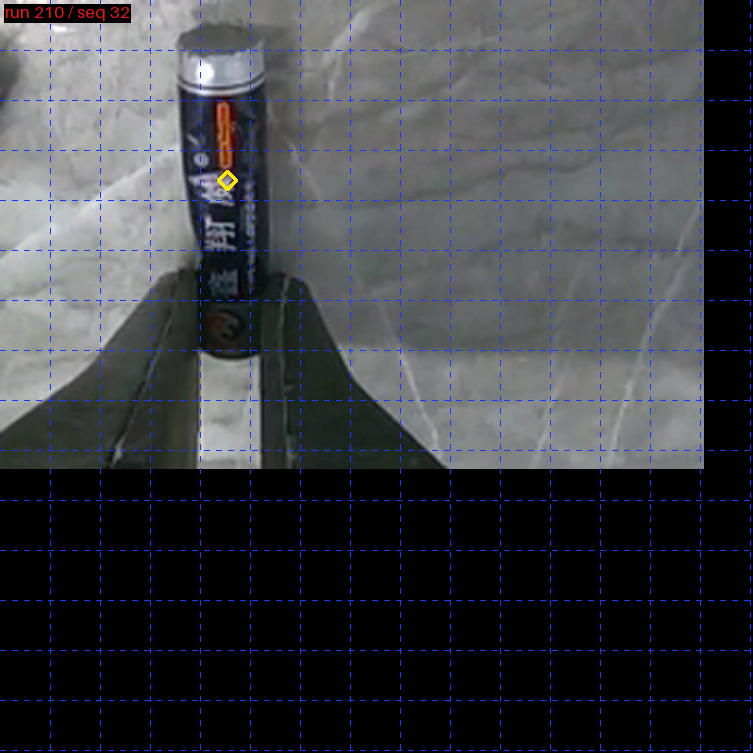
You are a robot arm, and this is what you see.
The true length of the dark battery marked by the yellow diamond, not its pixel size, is 3.7 cm.
